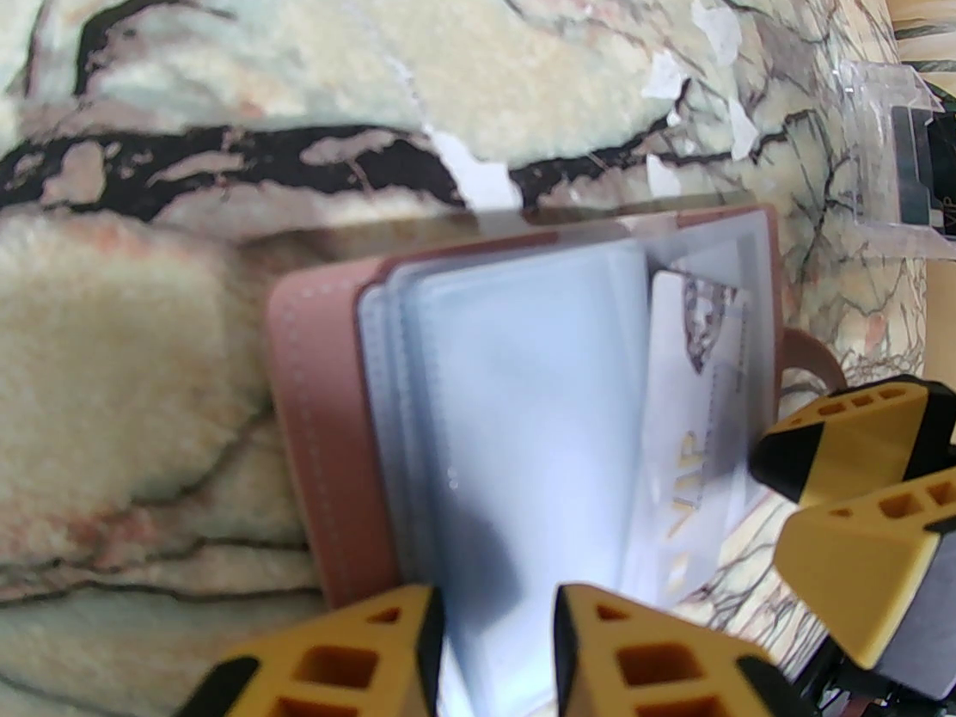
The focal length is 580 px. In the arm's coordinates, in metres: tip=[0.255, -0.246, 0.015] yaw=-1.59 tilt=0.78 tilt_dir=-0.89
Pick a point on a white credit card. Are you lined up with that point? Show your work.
White credit card: pixel (689, 496)
Spot straight below the gripper: (461, 584)
Offset right in the image ~ 0.074 m
Offset up in the image ~ 0.000 m
Image right, in the arm's axes = (cos(yaw), sin(yaw)) = (cos(-1.59), sin(-1.59)) = (-0.019, -1.000)
Image up, in the arm's axes = (-sin(yaw), cos(yaw)) = (1.000, -0.019)
Move = offset right * image right + offset up * image up = 0.074 * (-0.019, -1.000) + 0.000 * (1.000, -0.019) = (-0.001, -0.074) m
Target = tip + move = (0.255, -0.246) + (-0.001, -0.074) = (0.254, -0.320) m
Length of the move = sqrt((-0.001)**2 + (-0.074)**2) = 0.074 m
Lined up (within 0.02 m)? 0.074 >= 0.02, so no
